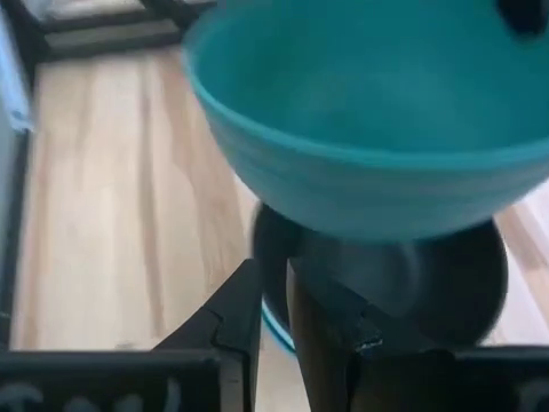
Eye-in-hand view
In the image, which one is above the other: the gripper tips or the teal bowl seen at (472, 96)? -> the teal bowl seen at (472, 96)
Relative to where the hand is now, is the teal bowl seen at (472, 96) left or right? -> right
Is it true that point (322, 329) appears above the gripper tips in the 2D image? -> no
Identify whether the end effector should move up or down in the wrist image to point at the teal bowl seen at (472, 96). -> up
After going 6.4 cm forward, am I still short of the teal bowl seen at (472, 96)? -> yes
